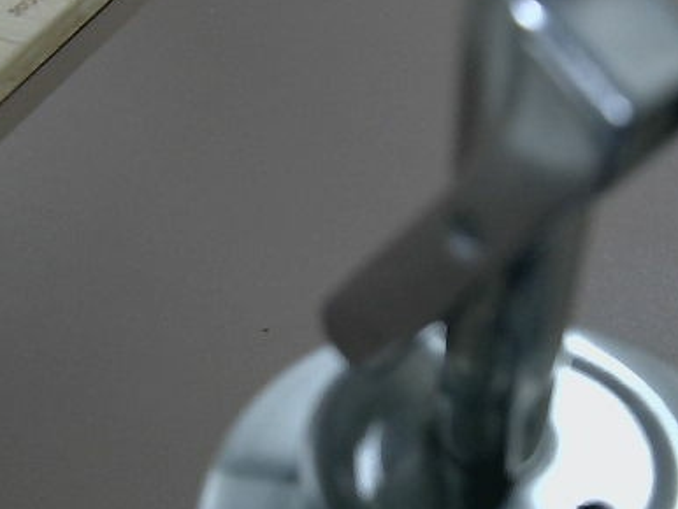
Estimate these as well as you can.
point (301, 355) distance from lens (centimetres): 30.5
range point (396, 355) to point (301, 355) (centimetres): 9.6
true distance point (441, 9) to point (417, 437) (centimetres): 31.3
